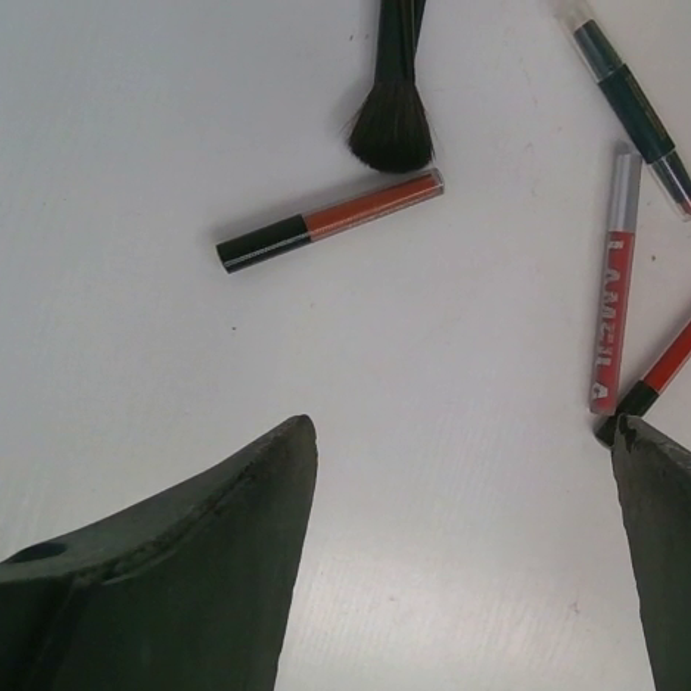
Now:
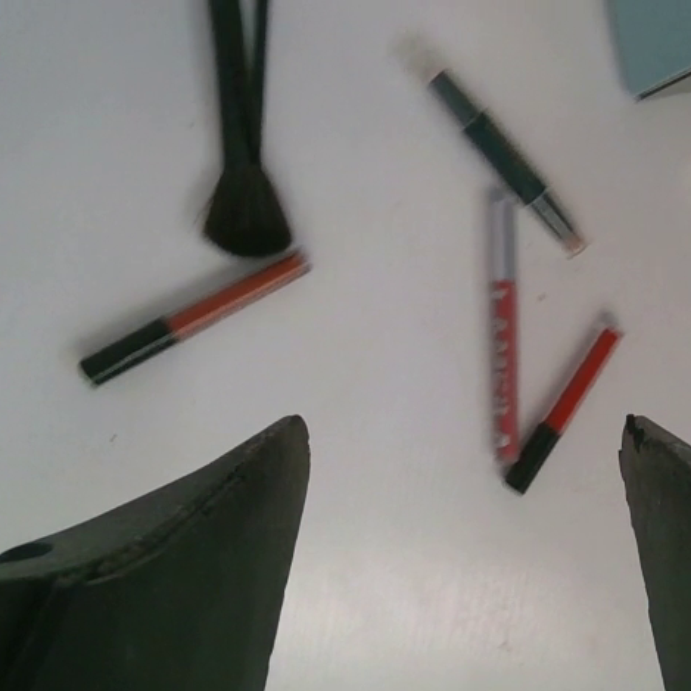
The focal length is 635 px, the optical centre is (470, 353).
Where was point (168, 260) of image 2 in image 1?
[312, 161]
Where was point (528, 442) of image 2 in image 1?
[625, 398]
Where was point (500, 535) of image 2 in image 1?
[584, 489]
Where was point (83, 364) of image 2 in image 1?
[218, 248]
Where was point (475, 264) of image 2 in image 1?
[595, 213]
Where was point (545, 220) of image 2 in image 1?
[668, 180]
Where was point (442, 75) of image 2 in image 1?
[587, 26]
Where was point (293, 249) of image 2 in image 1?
[430, 169]
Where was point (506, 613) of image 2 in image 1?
[580, 571]
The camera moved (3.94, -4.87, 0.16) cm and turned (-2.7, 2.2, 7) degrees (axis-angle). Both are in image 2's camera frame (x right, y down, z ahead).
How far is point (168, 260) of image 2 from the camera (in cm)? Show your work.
Same point in image 1: (312, 161)
Lens distortion: small
Corrected for the turn = (312, 161) rotated by (2.7, -2.2, -7) degrees = (259, 148)
Shift in y = 148 - 260 = -112 px
Pixels from centre = 148 - 353 = -205 px
Depth = (focal length × move down - pixels from centre × move ahead) / shift = (635 × (-4.87) - (-205) × 0.16) / (-112) = (-3092.45 - (-32.8)) / (-112) = -3059.65 / (-112) = 27.3 cm
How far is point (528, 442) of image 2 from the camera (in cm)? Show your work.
Same point in image 1: (625, 398)
Lens distortion: small
Corrected for the turn = (625, 398) rotated by (2.7, -2.2, -7) degrees = (602, 350)
Shift in y = 350 - 442 = -92 px
Pixels from centre = 350 - 353 = -3 px
Depth = (focal length × move down - pixels from centre × move ahead) / shift = (635 × (-4.87) - (-3) × 0.16) / (-92) = (-3092.45 - (-0.48)) / (-92) = -3091.97 / (-92) = 33.6 cm
